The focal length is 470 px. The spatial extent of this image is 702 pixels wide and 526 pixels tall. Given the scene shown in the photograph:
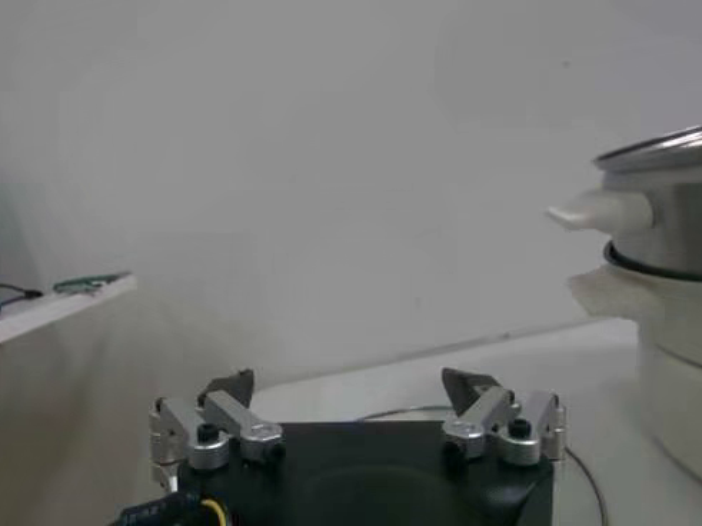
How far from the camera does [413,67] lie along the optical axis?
607mm

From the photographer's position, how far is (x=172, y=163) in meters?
0.658

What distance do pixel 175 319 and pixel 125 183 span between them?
0.213 meters

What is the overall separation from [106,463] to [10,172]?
19.20 inches

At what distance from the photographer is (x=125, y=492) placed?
74.8 centimetres

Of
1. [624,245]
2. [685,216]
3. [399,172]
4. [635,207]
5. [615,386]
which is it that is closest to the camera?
[685,216]

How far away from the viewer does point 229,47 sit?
2.052 ft

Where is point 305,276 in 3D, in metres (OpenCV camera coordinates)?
(-0.066, 0.019, 0.664)

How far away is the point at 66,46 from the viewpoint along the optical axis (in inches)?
25.45

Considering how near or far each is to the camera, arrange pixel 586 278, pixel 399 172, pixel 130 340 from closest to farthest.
1. pixel 586 278
2. pixel 399 172
3. pixel 130 340

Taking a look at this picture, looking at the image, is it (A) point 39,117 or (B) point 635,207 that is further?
(A) point 39,117

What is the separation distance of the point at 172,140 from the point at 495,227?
0.461 metres

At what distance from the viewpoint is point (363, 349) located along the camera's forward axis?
67.2 centimetres

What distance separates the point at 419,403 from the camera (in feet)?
1.715

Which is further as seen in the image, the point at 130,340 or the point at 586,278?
the point at 130,340

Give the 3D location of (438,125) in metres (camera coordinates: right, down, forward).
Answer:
(0.112, -0.178, 0.615)

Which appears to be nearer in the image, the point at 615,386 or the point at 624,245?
the point at 624,245

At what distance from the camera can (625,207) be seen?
0.295 meters

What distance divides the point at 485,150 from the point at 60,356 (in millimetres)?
712

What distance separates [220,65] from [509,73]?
1.238ft

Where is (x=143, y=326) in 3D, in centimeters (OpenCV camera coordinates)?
(-31.9, 9.8, 70.2)

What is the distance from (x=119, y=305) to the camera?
2.296 feet

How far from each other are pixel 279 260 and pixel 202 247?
0.117m
